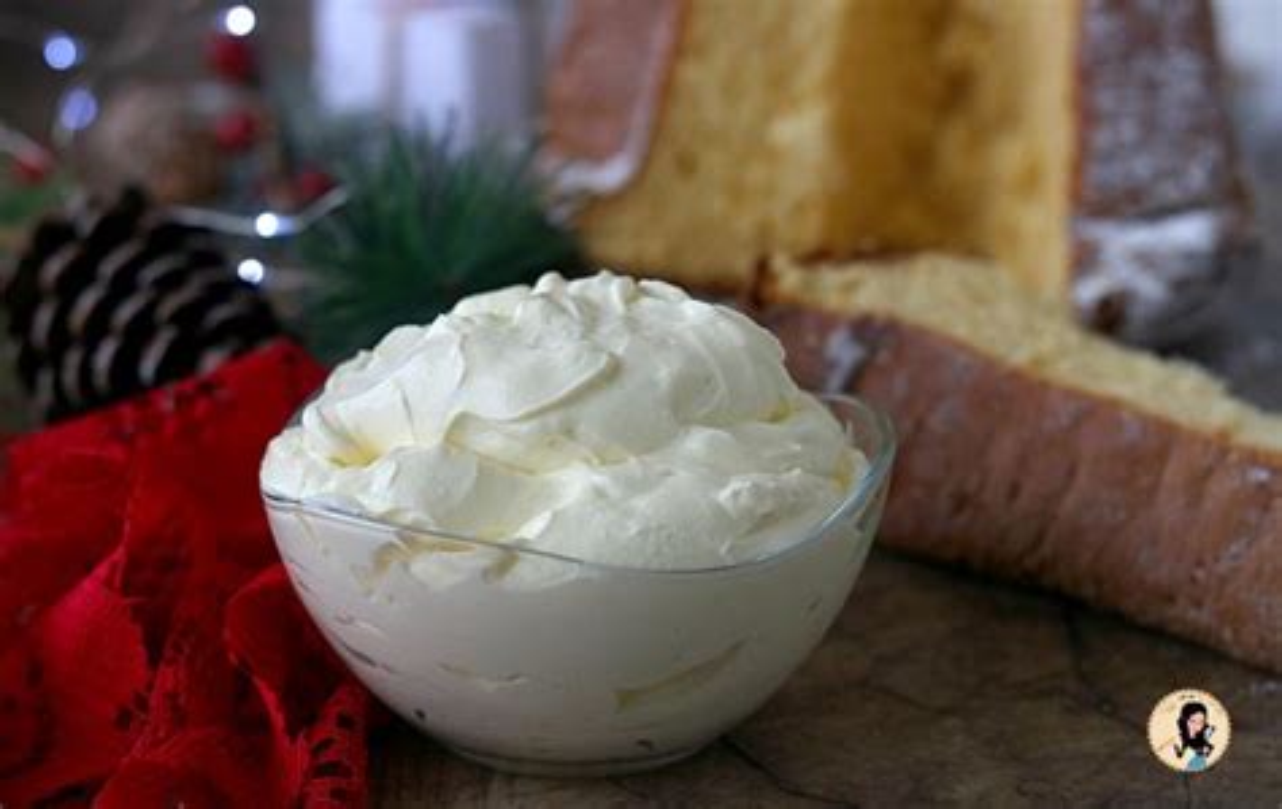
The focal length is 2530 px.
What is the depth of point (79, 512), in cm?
67.2
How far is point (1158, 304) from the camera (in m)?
0.837
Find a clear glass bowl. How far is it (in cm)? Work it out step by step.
Location: (577, 629)
Edges: (334, 639), (837, 612)
Apparent size = sqrt((837 - 334)**2 + (639 - 612)**2) = 504 px
Real size ~ 11.1 cm
Depth = focal length * real size / apparent size = 2530 * 11.1 / 504 = 55.7 cm
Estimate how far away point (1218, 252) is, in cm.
84.5
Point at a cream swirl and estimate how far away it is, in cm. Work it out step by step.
Location: (577, 431)
Edges: (285, 431), (847, 442)
Apparent size = sqrt((847 - 285)**2 + (442 - 431)**2) = 562 px
Real size ~ 12.5 cm
Depth = focal length * real size / apparent size = 2530 * 12.5 / 562 = 56.3 cm
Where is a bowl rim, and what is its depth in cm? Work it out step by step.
Location: (812, 534)
Edges: (271, 507), (888, 474)
Apparent size = sqrt((888 - 271)**2 + (507 - 474)**2) = 618 px
Real size ~ 14.2 cm
Depth = focal length * real size / apparent size = 2530 * 14.2 / 618 = 58.1 cm
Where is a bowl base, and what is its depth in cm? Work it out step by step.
Location: (574, 764)
Edges: (455, 753), (701, 748)
Apparent size = sqrt((701 - 455)**2 + (753 - 748)**2) = 246 px
Real size ~ 5.7 cm
Depth = focal length * real size / apparent size = 2530 * 5.7 / 246 = 58.6 cm
